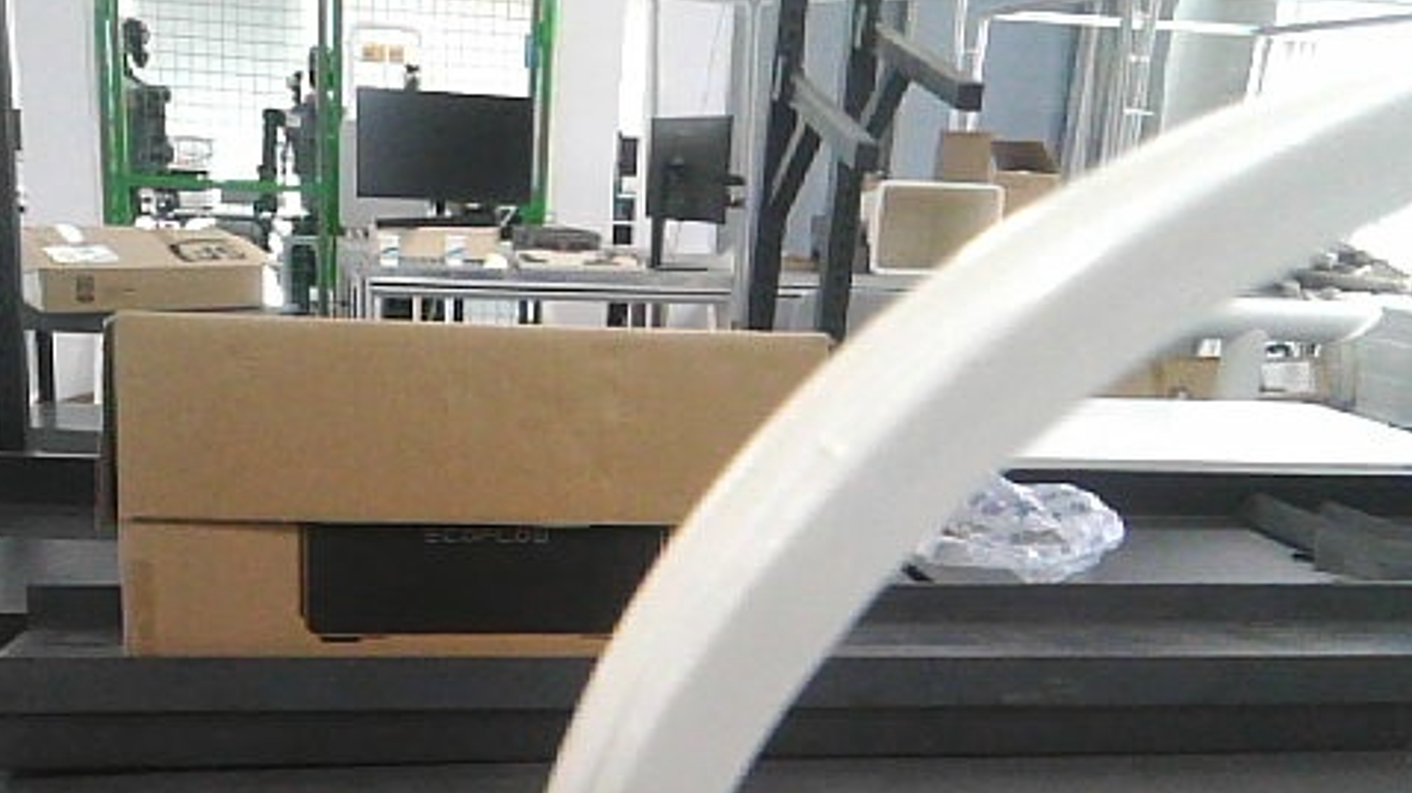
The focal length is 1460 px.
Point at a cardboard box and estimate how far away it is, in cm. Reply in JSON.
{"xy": [511, 443], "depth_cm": 93.0}
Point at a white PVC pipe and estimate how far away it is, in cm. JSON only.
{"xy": [1092, 275], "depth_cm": 7.9}
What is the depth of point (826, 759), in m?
1.005
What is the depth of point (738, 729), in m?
0.083
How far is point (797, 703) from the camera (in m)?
0.973
